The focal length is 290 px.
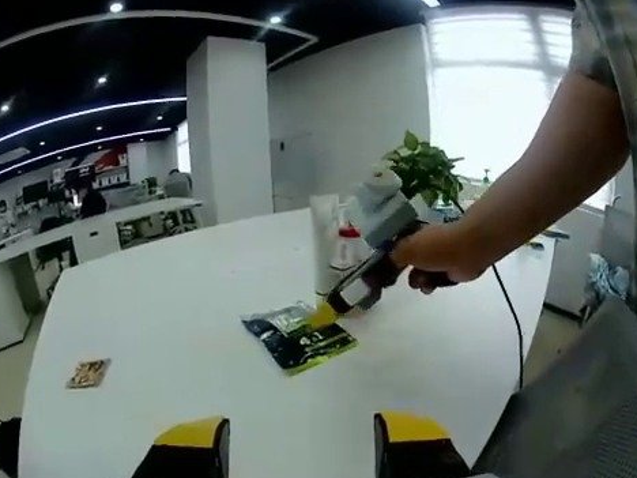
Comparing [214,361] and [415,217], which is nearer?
[415,217]

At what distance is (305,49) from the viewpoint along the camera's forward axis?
299.8 cm

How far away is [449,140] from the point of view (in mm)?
2288

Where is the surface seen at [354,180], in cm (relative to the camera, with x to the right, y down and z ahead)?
(38.8, -63.3, 304.1)

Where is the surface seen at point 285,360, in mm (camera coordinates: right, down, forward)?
(-41, 151, 336)

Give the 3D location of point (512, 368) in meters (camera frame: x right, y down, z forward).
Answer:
(0.264, 0.157, 0.291)

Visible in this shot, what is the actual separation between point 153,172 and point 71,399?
241.14 inches

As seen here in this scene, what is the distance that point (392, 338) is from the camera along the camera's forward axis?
381mm

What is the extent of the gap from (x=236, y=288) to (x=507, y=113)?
2477mm

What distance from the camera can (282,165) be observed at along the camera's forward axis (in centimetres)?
373.7

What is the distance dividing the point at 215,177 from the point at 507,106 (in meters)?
2.75

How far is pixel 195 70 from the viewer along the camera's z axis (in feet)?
8.34

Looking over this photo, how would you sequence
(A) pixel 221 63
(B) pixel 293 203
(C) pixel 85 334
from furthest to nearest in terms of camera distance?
1. (B) pixel 293 203
2. (A) pixel 221 63
3. (C) pixel 85 334

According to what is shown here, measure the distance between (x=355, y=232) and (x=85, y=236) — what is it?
2216mm

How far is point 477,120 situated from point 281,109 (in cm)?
247.0

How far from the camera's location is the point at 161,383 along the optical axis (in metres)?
0.28

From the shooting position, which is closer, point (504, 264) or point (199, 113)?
point (504, 264)

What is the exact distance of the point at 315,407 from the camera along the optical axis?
0.26 metres

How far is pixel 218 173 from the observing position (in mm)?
2698

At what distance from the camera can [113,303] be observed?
49.5cm

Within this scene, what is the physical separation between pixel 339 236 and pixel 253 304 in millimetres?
191

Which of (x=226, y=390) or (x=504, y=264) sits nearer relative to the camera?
(x=226, y=390)

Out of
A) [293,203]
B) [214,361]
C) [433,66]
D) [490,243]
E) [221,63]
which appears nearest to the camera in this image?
[490,243]
